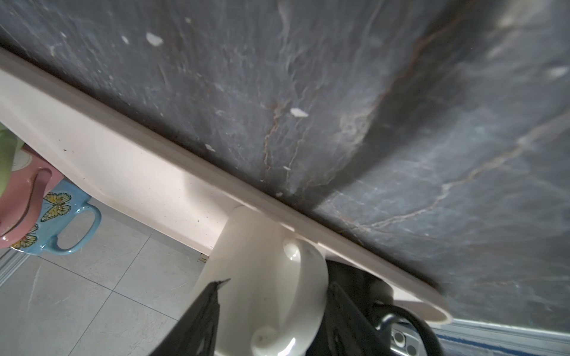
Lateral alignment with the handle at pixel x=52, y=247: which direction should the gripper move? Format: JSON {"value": "left"}
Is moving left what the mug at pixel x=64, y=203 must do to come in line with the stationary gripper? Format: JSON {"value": false}
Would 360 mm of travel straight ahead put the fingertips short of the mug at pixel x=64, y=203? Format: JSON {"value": false}
